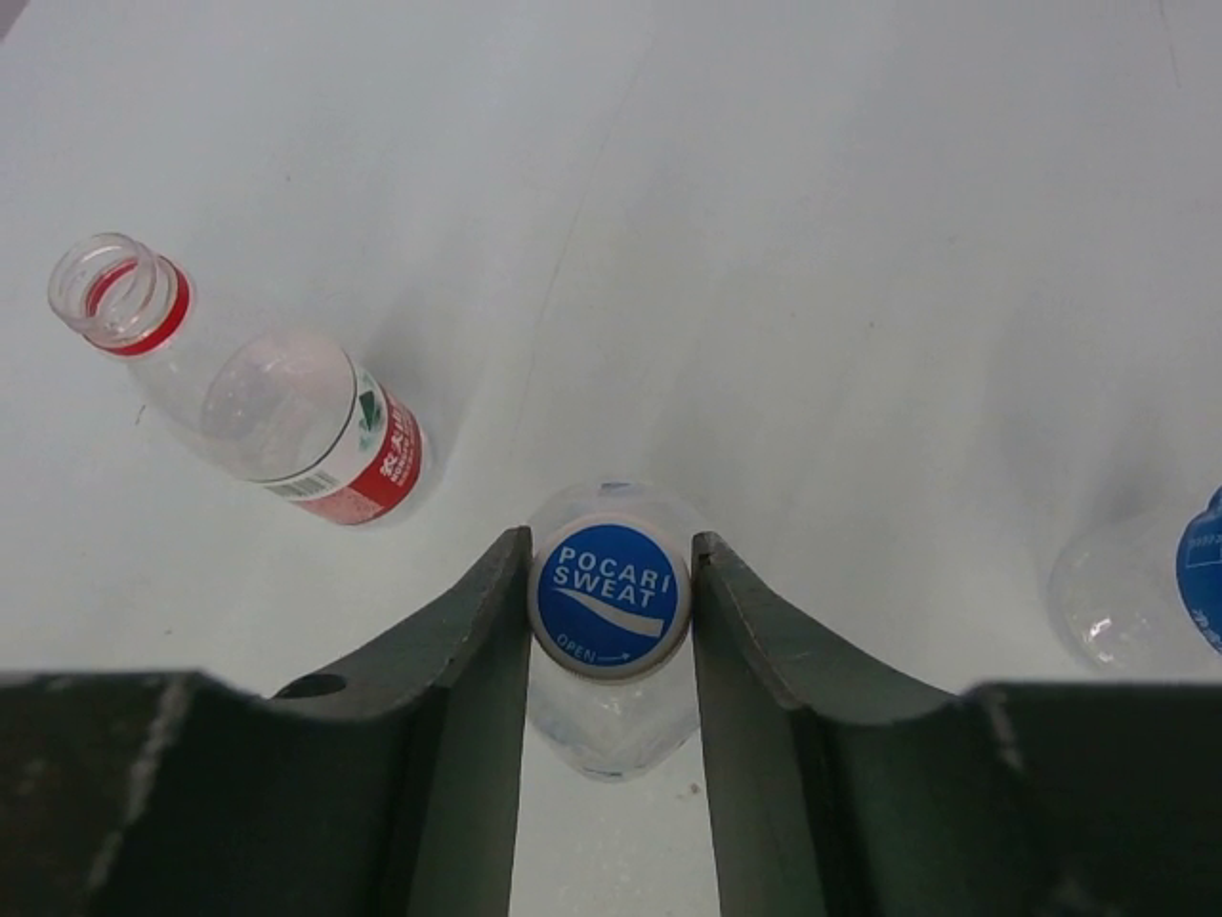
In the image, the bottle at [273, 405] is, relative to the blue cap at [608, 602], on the left.
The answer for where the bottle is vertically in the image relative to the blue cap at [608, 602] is up.
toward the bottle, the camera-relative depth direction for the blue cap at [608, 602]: farther
